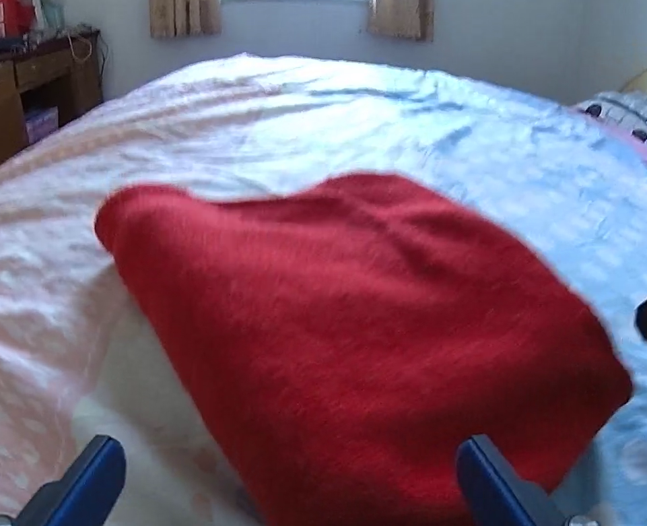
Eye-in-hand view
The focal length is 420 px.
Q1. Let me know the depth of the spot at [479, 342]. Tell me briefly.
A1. Relative to the camera, the spot at [479, 342] sits at a depth of 0.164 meters.

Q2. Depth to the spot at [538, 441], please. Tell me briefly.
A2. The spot at [538, 441] sits 0.139 meters from the camera.

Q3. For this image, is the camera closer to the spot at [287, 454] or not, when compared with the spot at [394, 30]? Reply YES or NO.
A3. YES

